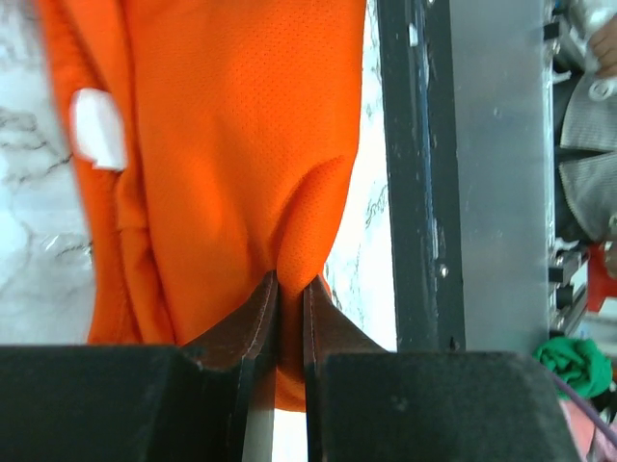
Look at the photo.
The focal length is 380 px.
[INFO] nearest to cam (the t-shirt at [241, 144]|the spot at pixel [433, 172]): The t-shirt at [241, 144].
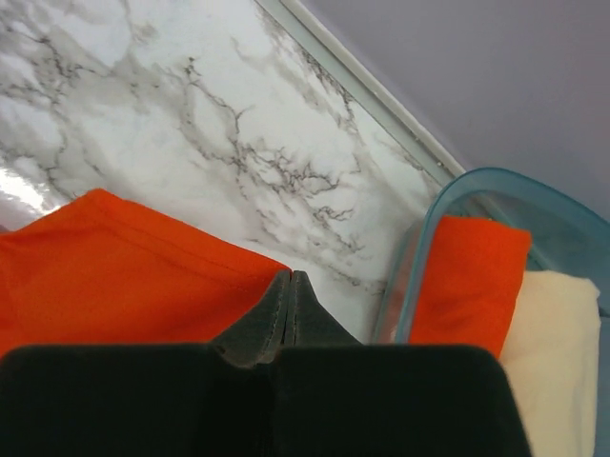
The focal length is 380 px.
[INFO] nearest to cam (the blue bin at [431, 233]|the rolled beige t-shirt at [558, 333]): The blue bin.
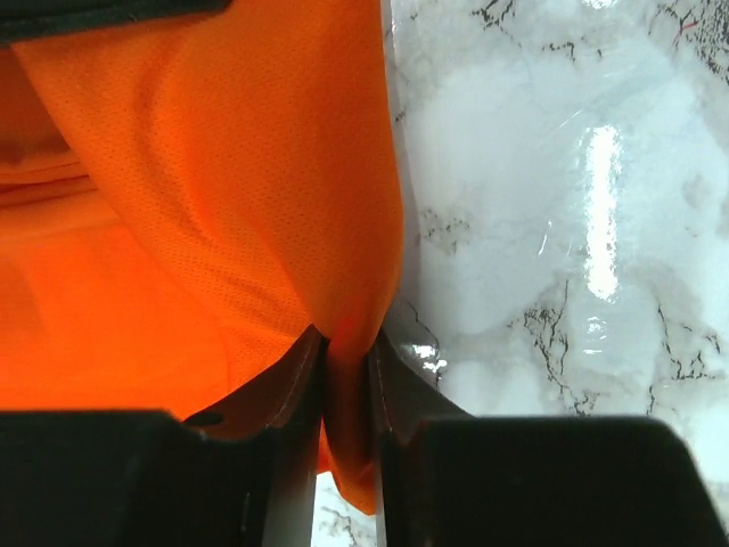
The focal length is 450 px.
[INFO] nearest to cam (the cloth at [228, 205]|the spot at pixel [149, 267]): The cloth at [228, 205].
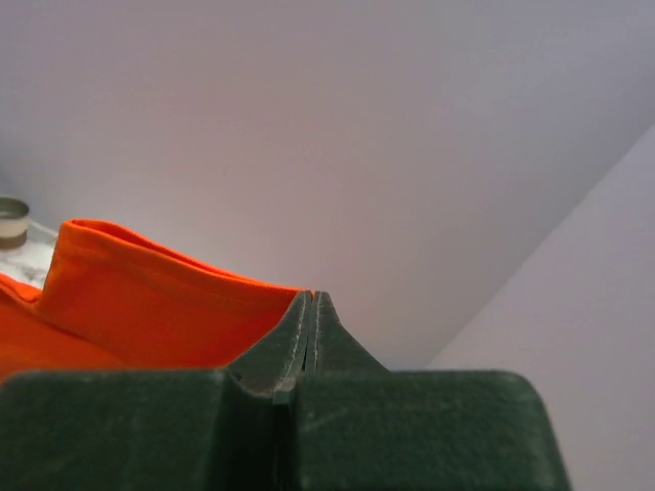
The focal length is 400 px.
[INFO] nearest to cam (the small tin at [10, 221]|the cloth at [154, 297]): The cloth.
